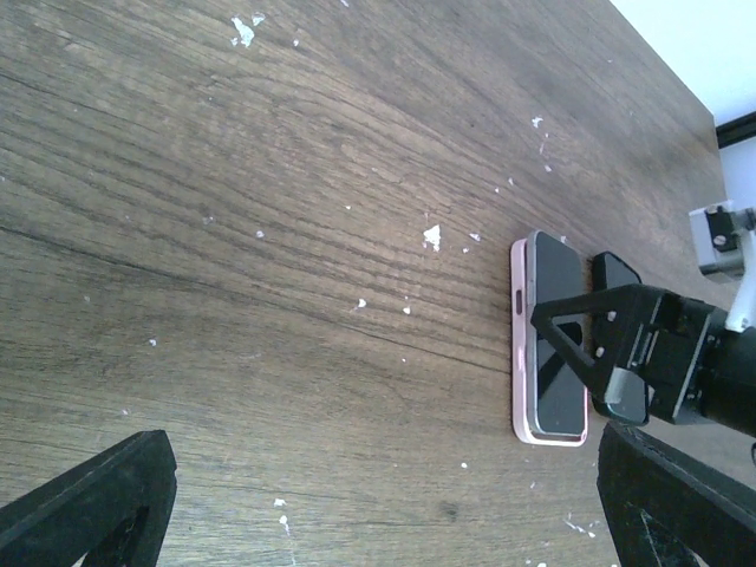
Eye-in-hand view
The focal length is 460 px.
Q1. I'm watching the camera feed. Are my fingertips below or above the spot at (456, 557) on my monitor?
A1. above

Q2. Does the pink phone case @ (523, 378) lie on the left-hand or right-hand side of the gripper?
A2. right

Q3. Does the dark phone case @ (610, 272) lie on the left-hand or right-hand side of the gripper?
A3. right

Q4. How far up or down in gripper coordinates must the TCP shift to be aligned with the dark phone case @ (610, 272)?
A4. down 0.094 m

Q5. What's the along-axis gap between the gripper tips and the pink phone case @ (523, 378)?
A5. 0.195 m

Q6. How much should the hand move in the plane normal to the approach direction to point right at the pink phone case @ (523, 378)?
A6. right 0.098 m and down 0.122 m

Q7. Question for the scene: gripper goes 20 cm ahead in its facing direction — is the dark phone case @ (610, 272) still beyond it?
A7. yes

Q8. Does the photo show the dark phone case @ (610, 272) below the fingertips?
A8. no

